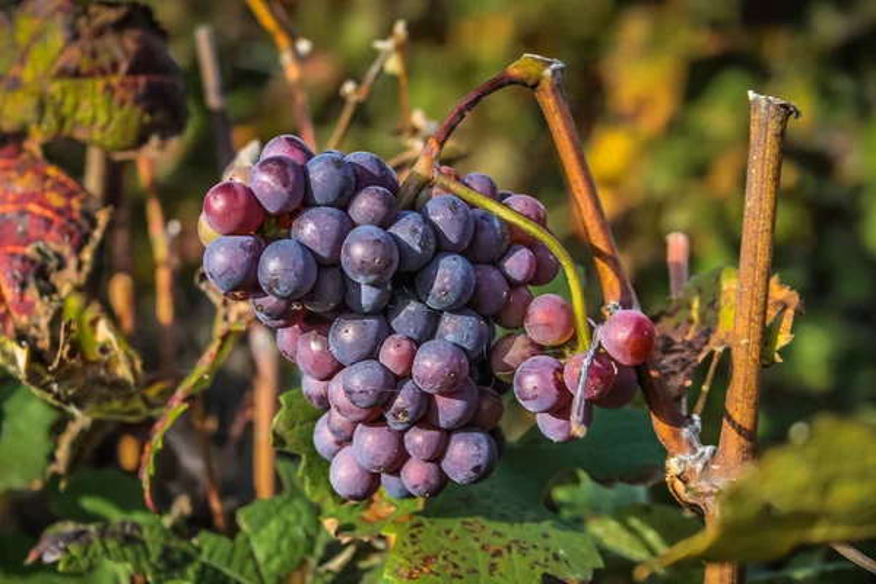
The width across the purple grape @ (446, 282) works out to 15 mm.
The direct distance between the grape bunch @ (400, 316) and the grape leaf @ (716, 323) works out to 118 mm.
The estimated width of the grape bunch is 111 mm.
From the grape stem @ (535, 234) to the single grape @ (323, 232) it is 55 mm.
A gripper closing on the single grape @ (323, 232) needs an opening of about 16 mm.
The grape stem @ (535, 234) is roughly 3 mm across.
